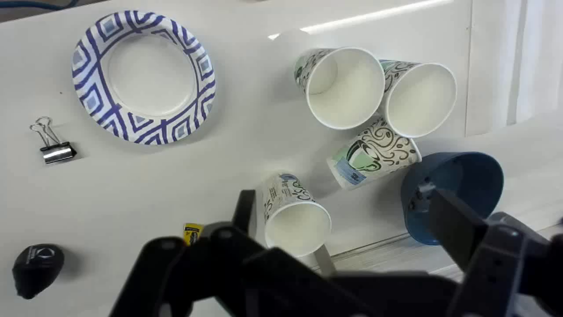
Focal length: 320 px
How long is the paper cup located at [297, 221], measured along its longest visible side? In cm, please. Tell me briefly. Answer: around 11.9 centimetres
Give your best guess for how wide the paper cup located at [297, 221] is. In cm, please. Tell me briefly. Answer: I'd say 8.0 centimetres.
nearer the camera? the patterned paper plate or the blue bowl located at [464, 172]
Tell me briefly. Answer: It looks like the patterned paper plate is nearer.
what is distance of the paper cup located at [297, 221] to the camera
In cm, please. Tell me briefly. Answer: The camera is 48.3 centimetres from the paper cup located at [297, 221].
